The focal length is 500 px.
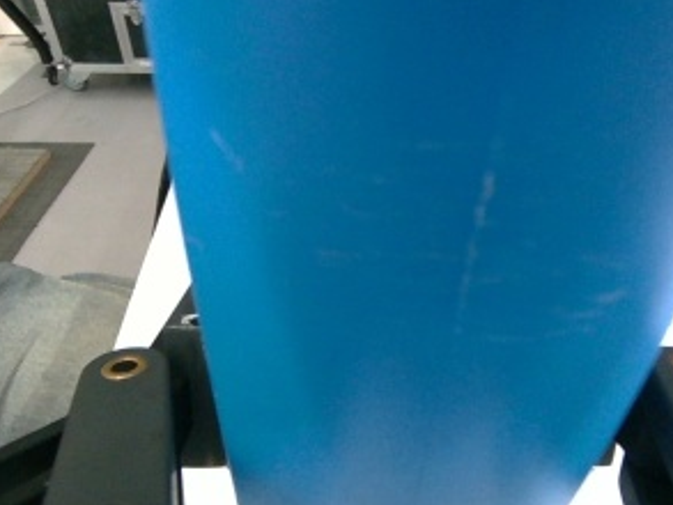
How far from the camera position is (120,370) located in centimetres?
7.7

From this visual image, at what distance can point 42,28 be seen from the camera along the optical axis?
1839mm

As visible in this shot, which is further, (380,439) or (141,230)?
(141,230)

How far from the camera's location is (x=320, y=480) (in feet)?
0.222

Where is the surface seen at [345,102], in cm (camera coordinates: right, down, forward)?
(0.1, -1.1, 3.8)

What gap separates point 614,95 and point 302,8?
0.024 m

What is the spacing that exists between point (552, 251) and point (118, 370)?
6.4 centimetres

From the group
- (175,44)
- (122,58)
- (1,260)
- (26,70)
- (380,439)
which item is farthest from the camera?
(26,70)

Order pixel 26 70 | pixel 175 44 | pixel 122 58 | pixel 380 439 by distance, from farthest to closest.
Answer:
pixel 26 70
pixel 122 58
pixel 380 439
pixel 175 44

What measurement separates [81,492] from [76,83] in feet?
6.989

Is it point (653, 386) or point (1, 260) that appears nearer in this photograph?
point (653, 386)

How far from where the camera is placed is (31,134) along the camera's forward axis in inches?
66.66

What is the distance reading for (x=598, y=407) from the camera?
0.062 meters

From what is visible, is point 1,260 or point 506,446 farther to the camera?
point 1,260

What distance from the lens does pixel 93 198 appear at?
1436mm

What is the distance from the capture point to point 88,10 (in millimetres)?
1675

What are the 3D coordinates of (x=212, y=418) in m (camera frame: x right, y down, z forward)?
(-0.020, 0.027, 0.081)

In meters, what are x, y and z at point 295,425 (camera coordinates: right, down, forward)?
(-0.005, 0.022, 0.062)

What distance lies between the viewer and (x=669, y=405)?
0.067 metres

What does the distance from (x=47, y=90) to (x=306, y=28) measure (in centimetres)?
230.9

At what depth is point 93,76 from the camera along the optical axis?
2043 mm

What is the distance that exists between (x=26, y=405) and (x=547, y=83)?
0.414 metres

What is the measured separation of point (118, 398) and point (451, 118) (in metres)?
0.058
